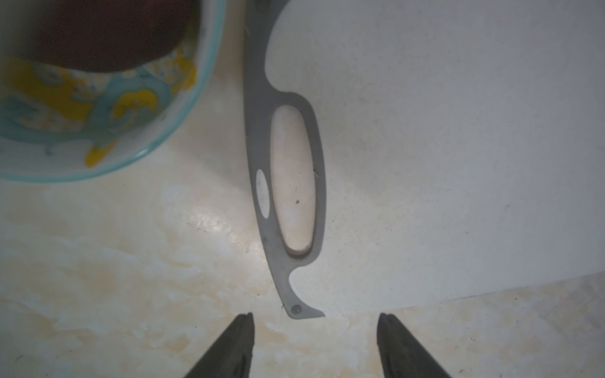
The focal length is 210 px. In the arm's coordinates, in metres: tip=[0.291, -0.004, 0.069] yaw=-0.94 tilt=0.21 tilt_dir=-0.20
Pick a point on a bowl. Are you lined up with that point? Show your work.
Bowl: pixel (114, 108)
Spot straight below the gripper: (294, 246)
Offset right in the image ≈ -0.082 m
Offset up in the image ≈ 0.082 m
Image right, in the arm's axes = (cos(yaw), sin(yaw)) = (cos(-0.94), sin(-0.94)) = (0.590, -0.808)
Image up, in the arm's axes = (-sin(yaw), cos(yaw)) = (0.808, 0.590)
Move = offset right * image right + offset up * image up = -0.082 * (0.590, -0.808) + 0.082 * (0.808, 0.590) = (0.018, 0.115) m
New position = tip + move = (0.291, -0.004) + (0.018, 0.115) = (0.309, 0.111) m
Length of the move = sqrt(0.018^2 + 0.115^2) = 0.116 m
Lined up (within 0.02 m)? 0.116 >= 0.02, so no
